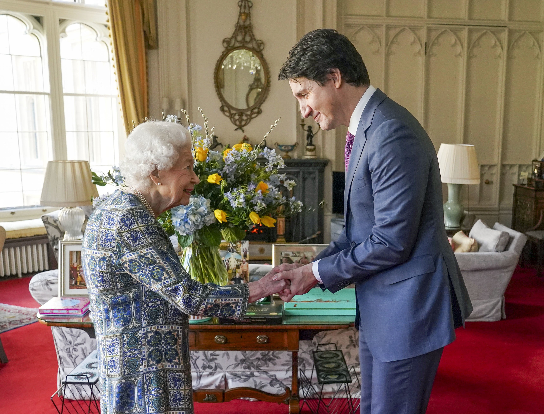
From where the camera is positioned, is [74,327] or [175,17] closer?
[74,327]

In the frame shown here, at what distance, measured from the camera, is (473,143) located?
746 cm

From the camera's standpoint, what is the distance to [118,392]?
1525mm

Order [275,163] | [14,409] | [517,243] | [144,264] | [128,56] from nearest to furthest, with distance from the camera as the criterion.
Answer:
[144,264], [275,163], [14,409], [517,243], [128,56]

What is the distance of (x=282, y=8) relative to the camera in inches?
272

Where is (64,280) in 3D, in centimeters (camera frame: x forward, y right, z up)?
(259, -107, -38)

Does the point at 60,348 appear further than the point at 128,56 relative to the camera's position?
No

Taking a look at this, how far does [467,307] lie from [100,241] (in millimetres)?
1192

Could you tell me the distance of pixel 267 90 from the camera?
7.00 m

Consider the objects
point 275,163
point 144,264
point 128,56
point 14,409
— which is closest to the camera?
point 144,264

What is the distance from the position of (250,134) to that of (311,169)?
997 millimetres

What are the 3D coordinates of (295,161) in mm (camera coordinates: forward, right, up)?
(6832, 320, 612)

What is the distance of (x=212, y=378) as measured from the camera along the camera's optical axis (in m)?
2.96

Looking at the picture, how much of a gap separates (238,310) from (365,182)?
22.3 inches

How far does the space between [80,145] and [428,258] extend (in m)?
6.14

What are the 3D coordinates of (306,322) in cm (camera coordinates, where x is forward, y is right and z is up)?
(236, 16, -54)

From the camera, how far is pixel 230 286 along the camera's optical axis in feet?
5.32

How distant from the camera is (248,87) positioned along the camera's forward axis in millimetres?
7000

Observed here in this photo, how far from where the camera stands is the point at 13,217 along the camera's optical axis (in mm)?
6246

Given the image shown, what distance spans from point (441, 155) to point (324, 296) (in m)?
3.31

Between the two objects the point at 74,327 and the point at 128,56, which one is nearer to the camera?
the point at 74,327

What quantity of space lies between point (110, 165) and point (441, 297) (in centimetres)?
619

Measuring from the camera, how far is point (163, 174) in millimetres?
1605
